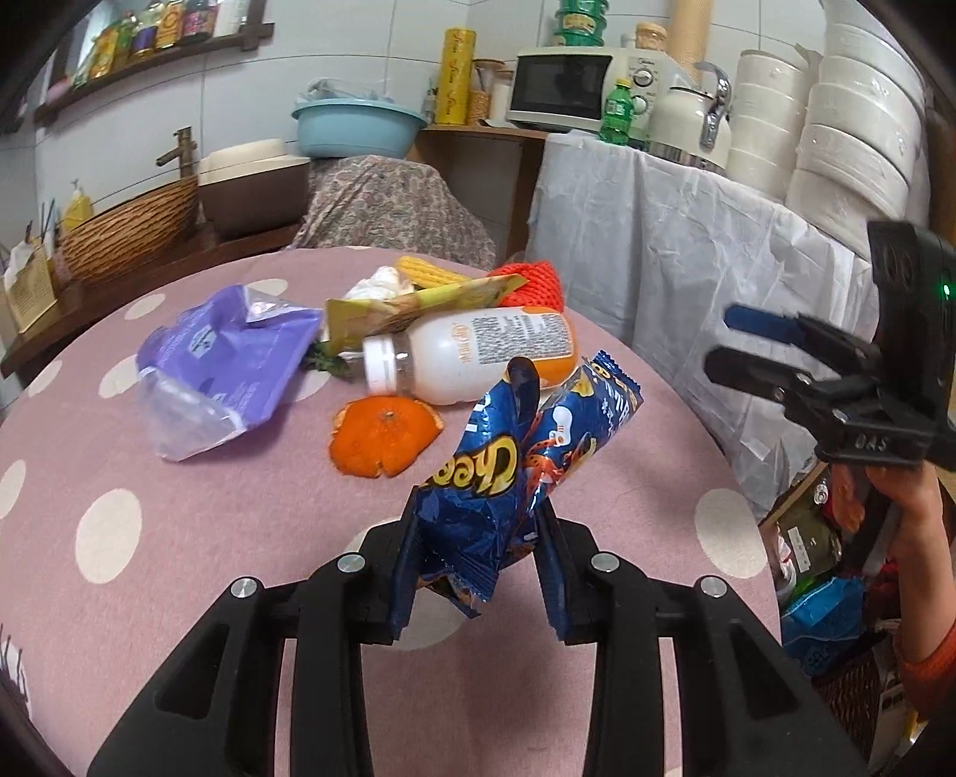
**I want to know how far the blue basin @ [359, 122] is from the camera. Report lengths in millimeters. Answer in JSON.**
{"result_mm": 606}

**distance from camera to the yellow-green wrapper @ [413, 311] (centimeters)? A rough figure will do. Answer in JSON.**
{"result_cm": 20}

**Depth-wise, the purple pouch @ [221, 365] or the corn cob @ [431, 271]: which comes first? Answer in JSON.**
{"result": "purple pouch"}

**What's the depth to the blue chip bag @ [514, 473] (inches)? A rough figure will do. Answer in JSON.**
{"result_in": 3}

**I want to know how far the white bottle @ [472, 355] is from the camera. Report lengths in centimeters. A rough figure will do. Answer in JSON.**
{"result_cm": 22}

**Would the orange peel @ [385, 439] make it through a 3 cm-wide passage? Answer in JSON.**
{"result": false}

